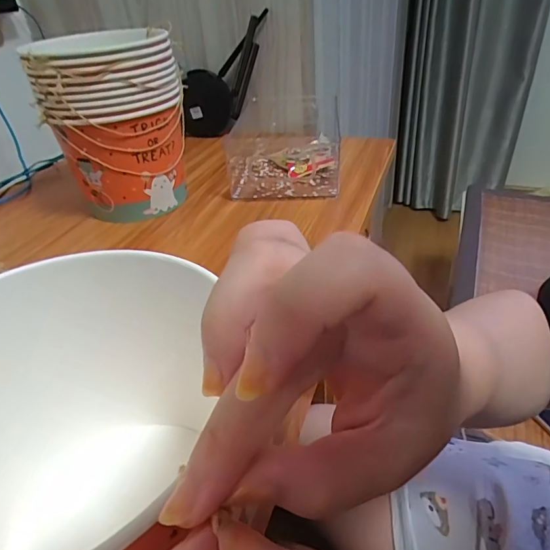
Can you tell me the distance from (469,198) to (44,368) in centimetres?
130.5

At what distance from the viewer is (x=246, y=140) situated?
763 mm

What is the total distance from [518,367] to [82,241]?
18.70 inches

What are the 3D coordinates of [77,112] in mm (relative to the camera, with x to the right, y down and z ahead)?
(-208, -172, 455)

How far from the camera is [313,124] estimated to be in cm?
74.7

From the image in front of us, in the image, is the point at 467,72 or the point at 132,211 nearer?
the point at 132,211

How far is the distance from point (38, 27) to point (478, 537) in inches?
41.66

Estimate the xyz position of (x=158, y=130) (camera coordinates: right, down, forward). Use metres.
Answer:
(-0.136, -0.168, 0.501)

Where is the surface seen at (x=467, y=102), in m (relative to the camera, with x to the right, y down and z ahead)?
(0.881, -0.789, 1.933)

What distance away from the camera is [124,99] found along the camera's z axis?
458mm

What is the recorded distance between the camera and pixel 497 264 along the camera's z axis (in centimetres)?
96.7

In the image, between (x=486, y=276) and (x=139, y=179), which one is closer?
(x=139, y=179)

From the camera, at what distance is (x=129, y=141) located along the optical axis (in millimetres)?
485

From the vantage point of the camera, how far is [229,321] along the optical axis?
0.135m

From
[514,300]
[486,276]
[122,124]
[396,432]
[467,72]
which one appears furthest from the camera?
[467,72]

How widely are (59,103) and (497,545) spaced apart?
0.608 m

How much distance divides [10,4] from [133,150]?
1.850ft

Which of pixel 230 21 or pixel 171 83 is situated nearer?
pixel 171 83

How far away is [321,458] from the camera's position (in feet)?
0.426

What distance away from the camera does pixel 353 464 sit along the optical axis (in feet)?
0.436

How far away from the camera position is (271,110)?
75.0 centimetres

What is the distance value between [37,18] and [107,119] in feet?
1.808

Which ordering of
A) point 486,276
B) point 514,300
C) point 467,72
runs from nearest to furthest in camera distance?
point 514,300 < point 486,276 < point 467,72
